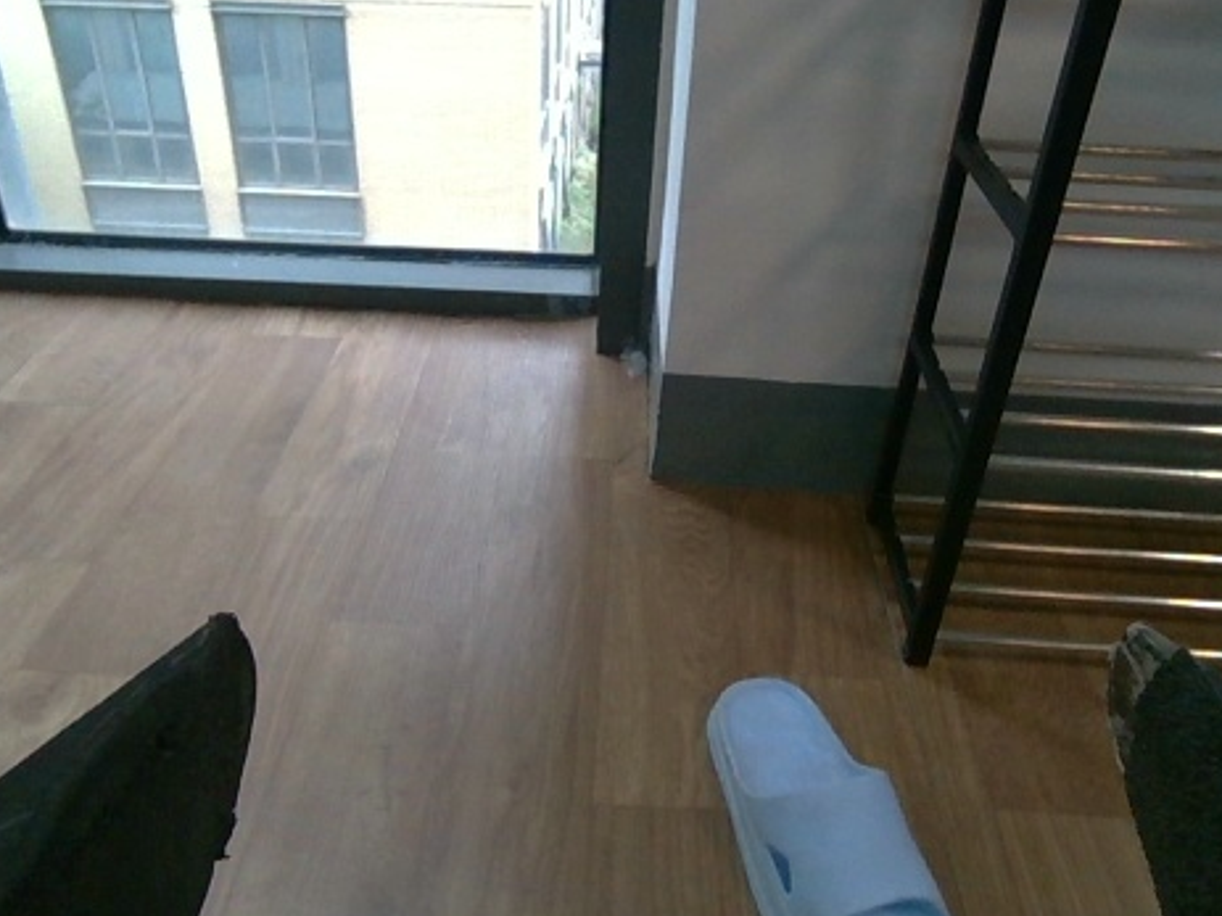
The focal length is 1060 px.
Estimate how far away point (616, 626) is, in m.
0.826
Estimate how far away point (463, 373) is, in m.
1.170
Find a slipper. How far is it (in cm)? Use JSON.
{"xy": [851, 904], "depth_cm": 58.0}
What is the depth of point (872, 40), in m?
0.714
